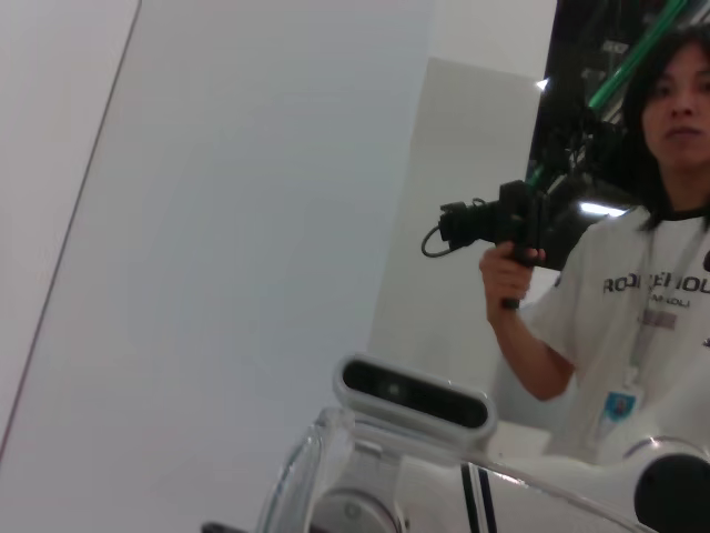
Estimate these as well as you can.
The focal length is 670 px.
Measured from the camera, the person located at <632, 279> is 101 centimetres away.
Measured from the camera, the spot at <377, 129> is 90 centimetres away.
Measured from the camera, the spot at <510, 33> is 198 centimetres away.
Measured from the camera, the spot at <656, 118> is 99 centimetres away.
Measured from the camera, the spot at <591, 430> is 105 centimetres away.
Measured from the camera, the spot at <411, 179> is 191 centimetres away.
From the lens, the spot at <645, 383> is about 98 centimetres away.
Looking through the camera, the spot at <141, 290> is about 83 centimetres away.
